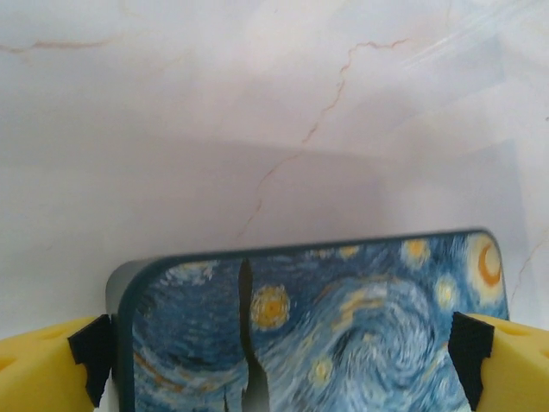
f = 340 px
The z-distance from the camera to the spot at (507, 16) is 38.2 cm.
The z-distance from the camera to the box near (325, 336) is 10.9 cm.
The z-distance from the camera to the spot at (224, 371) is 9.0 cm.
